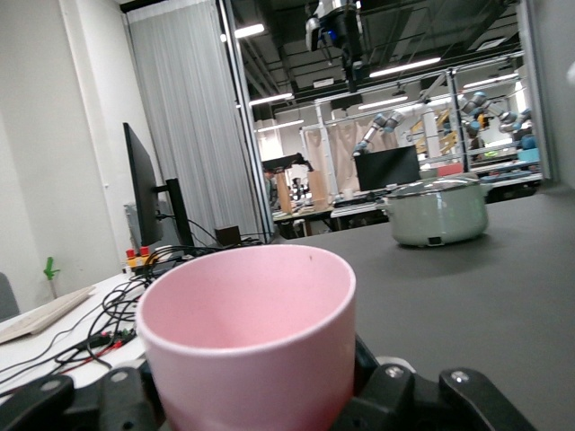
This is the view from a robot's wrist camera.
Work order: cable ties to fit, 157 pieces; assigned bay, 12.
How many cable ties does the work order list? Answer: 157 pieces
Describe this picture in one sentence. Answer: A pink cup is held up close by a black gripper in a lab-like room, with a pale green pot on a grey surface, a white desk with a monitor and tangled cables, and robot arms in the background.
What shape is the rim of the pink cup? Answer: Round
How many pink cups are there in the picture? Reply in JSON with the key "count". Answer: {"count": 1}
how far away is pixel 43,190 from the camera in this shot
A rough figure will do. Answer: Maybe 2.4 meters.
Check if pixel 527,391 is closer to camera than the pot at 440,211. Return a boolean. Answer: True
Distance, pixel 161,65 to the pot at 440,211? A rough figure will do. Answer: It comes to 2.7 meters.
